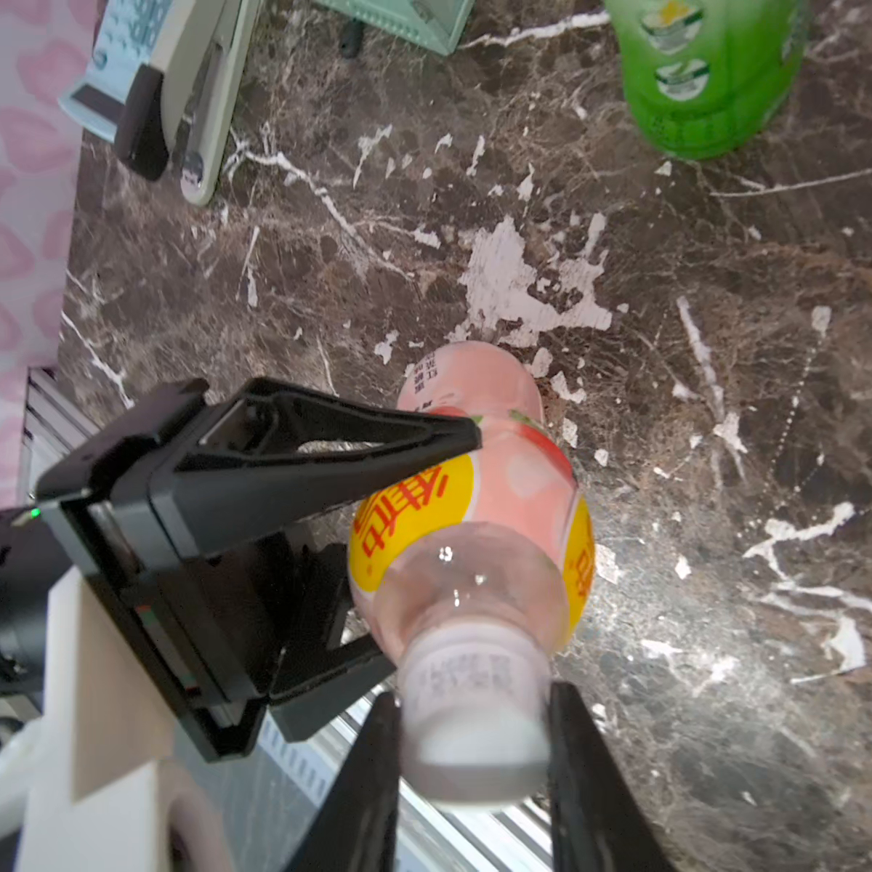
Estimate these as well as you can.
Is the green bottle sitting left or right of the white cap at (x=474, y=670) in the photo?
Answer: right
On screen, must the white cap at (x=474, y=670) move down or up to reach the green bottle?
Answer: up
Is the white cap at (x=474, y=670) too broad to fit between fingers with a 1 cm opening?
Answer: yes
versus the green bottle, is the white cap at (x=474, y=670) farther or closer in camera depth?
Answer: closer
